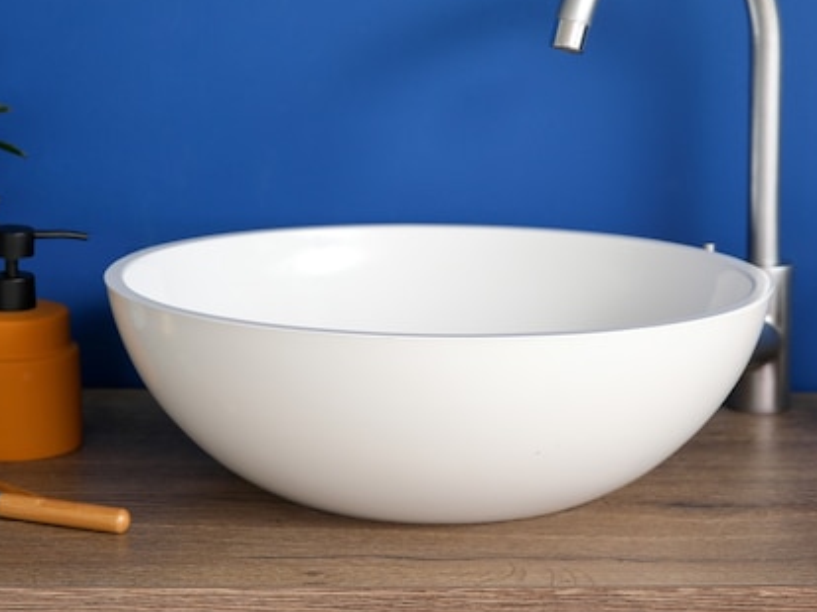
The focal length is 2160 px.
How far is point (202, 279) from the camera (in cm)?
149.5
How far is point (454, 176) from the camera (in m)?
1.632
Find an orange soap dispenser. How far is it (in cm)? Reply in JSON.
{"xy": [12, 364], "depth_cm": 142.9}
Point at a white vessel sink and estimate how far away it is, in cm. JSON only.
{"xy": [437, 362], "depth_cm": 121.3}
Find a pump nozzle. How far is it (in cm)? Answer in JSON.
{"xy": [16, 279], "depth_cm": 145.4}
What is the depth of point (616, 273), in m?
1.529
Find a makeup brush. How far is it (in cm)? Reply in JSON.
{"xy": [0, 504], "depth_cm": 131.7}
